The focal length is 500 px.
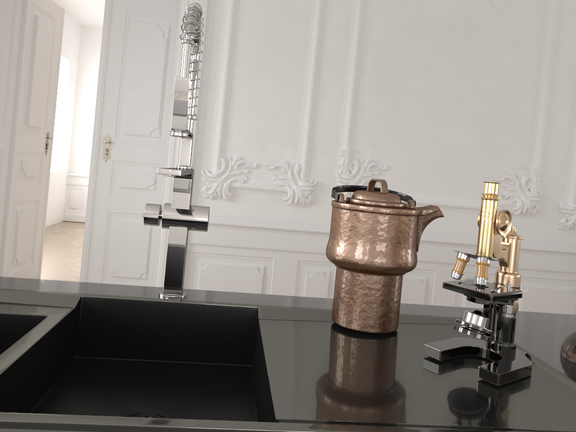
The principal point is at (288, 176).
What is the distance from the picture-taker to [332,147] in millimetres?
3466

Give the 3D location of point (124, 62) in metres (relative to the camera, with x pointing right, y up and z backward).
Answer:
(-1.27, 0.88, -3.85)

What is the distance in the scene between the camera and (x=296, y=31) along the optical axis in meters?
3.42

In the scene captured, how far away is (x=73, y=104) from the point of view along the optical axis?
325 inches

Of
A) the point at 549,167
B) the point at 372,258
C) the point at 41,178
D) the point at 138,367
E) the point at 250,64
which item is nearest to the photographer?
the point at 372,258

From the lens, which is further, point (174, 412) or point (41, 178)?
point (41, 178)

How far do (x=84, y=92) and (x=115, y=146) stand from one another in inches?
198

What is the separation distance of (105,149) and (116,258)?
0.85 m

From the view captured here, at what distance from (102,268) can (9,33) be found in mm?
1853

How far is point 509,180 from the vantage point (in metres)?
3.62

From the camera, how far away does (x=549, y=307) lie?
3648mm

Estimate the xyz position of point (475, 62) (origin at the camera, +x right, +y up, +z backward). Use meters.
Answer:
(1.35, 0.82, -3.57)

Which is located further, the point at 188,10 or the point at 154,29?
the point at 154,29

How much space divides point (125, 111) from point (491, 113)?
2.75 m

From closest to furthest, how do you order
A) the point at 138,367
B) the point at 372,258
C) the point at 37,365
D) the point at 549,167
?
the point at 37,365 < the point at 372,258 < the point at 138,367 < the point at 549,167

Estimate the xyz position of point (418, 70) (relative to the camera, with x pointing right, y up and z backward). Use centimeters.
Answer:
(92, 75, -353)

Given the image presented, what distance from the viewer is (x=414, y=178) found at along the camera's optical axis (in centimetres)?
354

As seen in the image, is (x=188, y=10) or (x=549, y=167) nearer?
(x=188, y=10)

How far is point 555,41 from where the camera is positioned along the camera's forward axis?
11.9 ft

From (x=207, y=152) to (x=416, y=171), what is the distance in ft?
4.84

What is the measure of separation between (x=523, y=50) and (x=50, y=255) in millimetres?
5062

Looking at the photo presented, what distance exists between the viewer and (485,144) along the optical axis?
11.8 feet

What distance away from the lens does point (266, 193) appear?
3.41m
